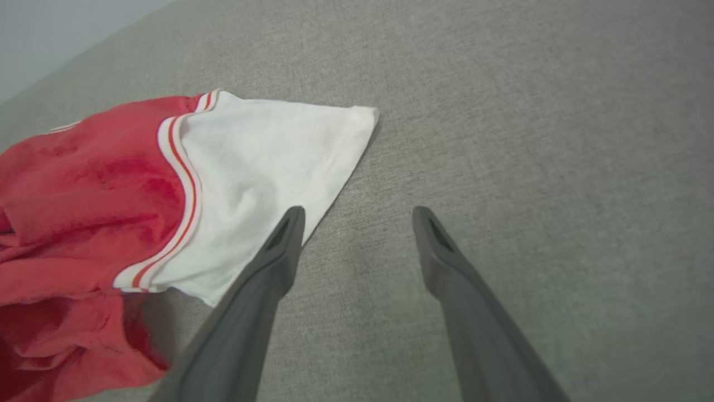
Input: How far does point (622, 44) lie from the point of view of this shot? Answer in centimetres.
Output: I'd estimate 14.2 cm.
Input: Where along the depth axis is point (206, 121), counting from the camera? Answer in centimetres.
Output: Somewhere near 16.3 cm.
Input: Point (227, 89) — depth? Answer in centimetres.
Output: About 20.7 cm.
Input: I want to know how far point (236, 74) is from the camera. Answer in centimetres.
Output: It's roughly 21.2 cm from the lens.
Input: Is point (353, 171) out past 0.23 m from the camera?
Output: no
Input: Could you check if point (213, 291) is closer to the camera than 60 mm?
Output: no
